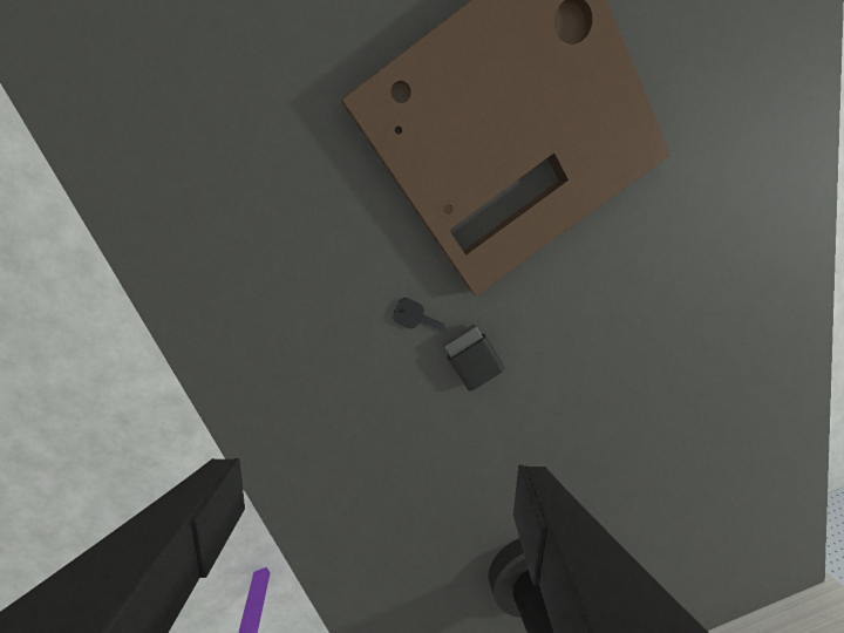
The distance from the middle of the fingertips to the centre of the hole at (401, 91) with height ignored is 0.145 m.
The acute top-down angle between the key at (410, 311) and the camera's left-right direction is 27°.
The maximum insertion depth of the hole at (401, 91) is 0.007 m.
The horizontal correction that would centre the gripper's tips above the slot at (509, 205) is 0.128 m.
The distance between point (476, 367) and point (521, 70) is 0.211 m.
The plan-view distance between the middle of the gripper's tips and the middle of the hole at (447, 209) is 0.093 m.
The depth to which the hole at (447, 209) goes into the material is 0.003 m.
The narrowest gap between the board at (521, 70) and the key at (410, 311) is 0.033 m.
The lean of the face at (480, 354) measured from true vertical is 90°.
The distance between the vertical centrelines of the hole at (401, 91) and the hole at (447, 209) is 0.079 m.
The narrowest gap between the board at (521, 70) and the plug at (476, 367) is 0.026 m.
